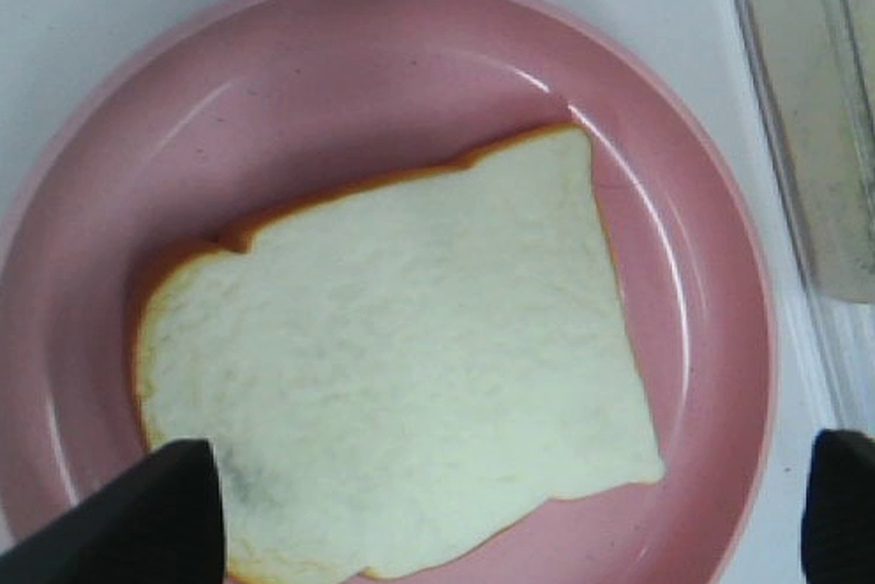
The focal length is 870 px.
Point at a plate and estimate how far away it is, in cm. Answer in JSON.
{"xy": [321, 82], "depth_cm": 22.5}
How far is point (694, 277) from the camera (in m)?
0.264
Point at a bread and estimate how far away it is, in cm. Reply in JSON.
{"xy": [403, 369], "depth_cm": 21.8}
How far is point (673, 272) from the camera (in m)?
0.265
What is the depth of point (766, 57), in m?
0.280
